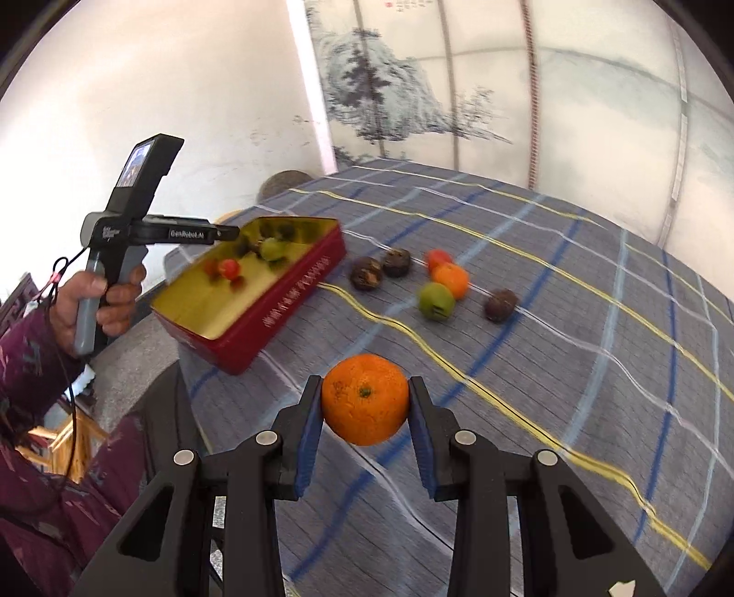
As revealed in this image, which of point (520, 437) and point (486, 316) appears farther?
point (486, 316)

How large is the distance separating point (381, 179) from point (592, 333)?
57.3 cm

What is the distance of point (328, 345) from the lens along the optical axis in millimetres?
270

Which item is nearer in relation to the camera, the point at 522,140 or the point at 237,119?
the point at 522,140

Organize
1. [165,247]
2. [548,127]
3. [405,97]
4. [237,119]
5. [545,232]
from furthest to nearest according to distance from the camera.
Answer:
[165,247]
[237,119]
[405,97]
[548,127]
[545,232]

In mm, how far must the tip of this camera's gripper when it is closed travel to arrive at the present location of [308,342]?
157

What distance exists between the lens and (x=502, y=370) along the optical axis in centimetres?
21.9

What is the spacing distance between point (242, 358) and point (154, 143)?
221 millimetres

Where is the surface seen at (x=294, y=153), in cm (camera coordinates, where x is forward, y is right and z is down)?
(168.6, -48.1, -109.7)

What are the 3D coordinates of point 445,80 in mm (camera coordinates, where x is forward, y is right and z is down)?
(894, 356, -1023)

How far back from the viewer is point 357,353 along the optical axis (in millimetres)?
257

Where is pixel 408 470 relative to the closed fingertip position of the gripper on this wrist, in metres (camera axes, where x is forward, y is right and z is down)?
(0.043, 0.029, 0.072)

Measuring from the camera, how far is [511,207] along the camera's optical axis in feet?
1.482

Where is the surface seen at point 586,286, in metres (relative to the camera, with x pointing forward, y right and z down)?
(0.276, 0.283, -0.033)

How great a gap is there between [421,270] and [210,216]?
169.9cm

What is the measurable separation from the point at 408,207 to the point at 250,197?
1550 mm

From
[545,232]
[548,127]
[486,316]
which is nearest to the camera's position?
[486,316]

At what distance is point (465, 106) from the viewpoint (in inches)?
35.06

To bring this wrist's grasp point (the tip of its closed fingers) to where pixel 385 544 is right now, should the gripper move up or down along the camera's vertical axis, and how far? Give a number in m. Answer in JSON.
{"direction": "down", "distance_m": 0.110}

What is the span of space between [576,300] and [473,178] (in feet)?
1.490

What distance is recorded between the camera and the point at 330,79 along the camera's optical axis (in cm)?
131.3

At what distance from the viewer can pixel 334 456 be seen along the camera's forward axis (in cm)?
18.5

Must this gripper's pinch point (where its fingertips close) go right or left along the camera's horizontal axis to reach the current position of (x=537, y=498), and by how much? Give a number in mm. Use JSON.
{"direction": "right", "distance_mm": 43}

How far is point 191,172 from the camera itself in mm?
1320

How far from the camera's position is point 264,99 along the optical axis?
4.409 feet

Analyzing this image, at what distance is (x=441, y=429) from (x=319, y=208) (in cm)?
53.6

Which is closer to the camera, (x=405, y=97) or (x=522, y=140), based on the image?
(x=522, y=140)
